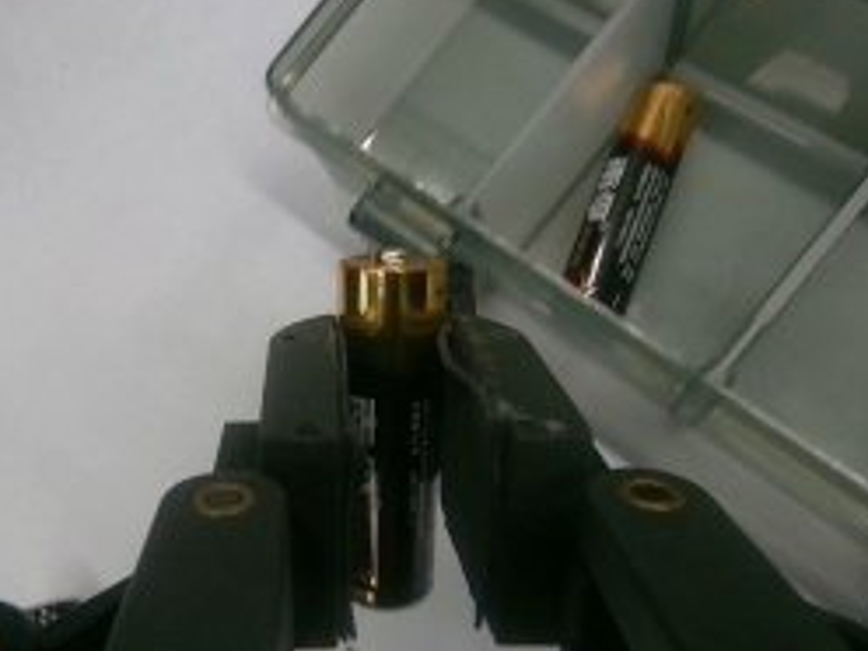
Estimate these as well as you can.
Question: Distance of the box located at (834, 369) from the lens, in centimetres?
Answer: Its depth is about 14.6 centimetres.

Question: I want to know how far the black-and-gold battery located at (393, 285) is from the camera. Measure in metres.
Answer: Maybe 0.099 metres.

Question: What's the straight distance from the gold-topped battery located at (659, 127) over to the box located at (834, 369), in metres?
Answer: ~0.058 metres

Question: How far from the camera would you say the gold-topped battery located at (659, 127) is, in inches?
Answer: 5.8 inches or so.

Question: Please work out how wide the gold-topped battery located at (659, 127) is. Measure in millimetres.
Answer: My estimate is 14 millimetres.

